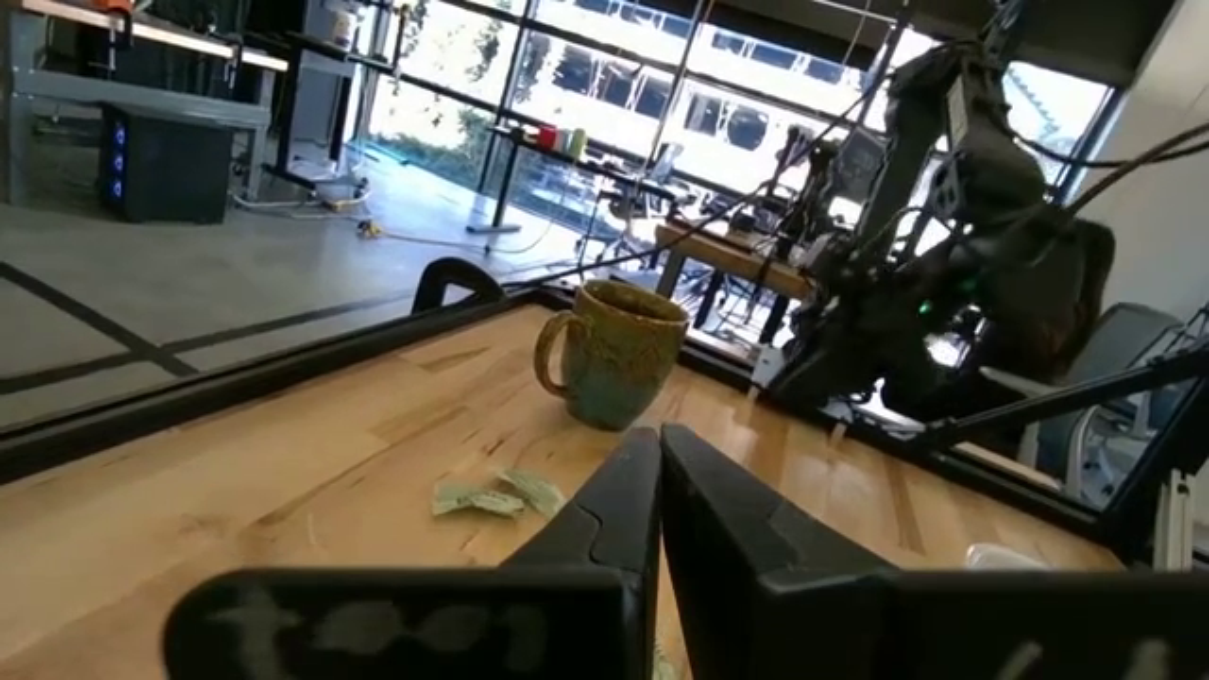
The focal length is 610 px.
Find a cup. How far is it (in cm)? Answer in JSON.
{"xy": [628, 323], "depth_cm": 49.3}
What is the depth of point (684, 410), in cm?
63.9
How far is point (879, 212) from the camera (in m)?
0.68
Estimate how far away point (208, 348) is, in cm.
219.4
